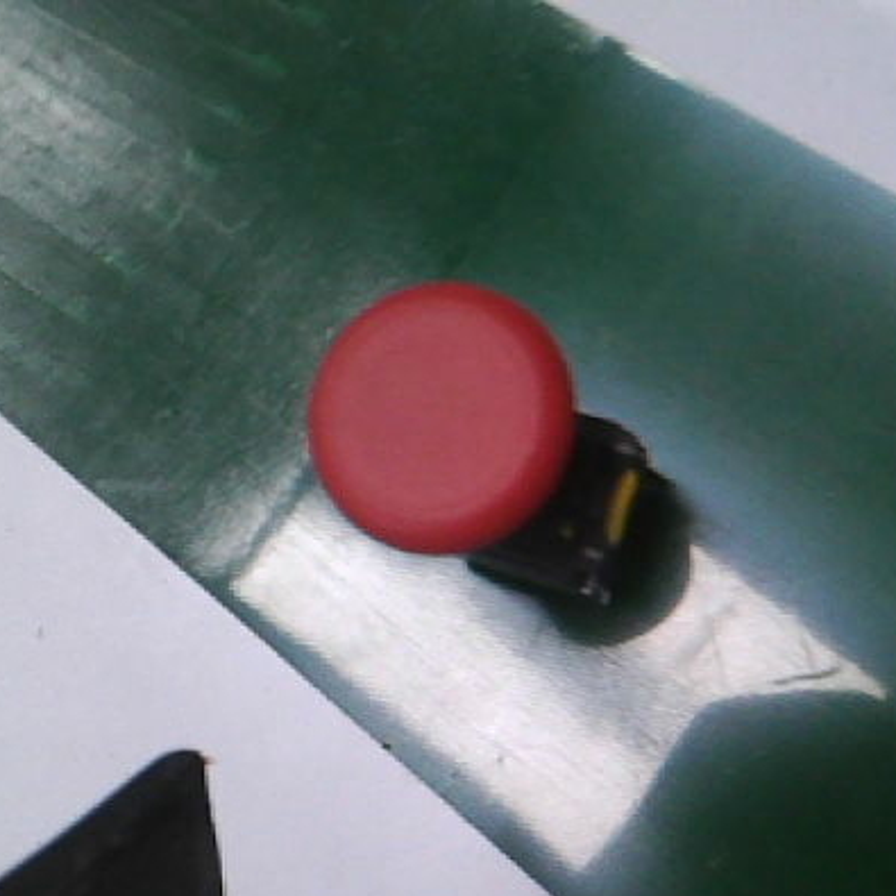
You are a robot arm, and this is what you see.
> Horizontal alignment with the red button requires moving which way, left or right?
Left
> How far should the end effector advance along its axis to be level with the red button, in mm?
14 millimetres
